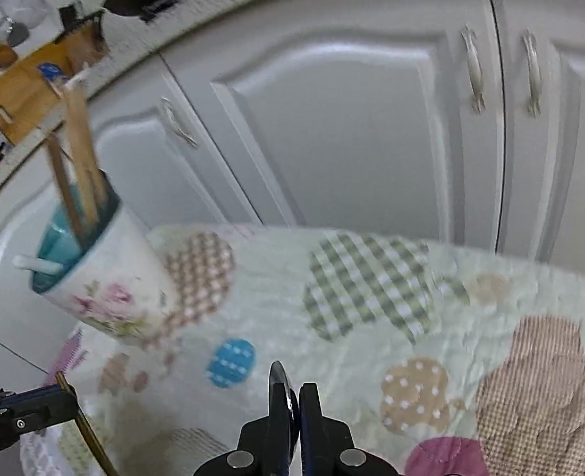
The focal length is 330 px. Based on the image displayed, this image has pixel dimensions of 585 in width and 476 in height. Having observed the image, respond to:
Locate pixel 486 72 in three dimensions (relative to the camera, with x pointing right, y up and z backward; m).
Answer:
(0.217, 0.204, -0.294)

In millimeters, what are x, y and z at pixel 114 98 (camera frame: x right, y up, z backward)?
(-318, 278, -506)

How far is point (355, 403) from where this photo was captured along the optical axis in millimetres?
180

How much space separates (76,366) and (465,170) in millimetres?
564

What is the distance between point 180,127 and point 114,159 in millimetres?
237

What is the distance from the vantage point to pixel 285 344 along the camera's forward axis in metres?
0.23

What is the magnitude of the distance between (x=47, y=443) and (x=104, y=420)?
114 millimetres

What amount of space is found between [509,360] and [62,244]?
15.90 inches

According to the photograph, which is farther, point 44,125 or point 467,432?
point 44,125

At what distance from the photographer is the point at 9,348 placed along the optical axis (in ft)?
1.72

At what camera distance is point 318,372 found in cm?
20.4

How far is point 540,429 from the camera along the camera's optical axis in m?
0.12

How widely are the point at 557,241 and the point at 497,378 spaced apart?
40.3 centimetres

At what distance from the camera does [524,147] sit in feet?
1.11

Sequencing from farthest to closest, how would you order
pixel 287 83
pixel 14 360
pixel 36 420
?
pixel 14 360 > pixel 287 83 > pixel 36 420

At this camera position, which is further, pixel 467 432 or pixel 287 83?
pixel 287 83

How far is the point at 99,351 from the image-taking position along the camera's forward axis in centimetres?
30.5

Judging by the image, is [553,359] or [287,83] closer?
[553,359]

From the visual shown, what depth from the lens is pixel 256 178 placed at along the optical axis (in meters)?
0.57

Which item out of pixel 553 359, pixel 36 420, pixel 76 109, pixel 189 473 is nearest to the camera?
pixel 36 420

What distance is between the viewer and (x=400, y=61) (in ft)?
1.10

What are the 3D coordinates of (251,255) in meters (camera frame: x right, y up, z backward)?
(-0.039, -0.016, -0.311)

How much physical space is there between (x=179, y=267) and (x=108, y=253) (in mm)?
118
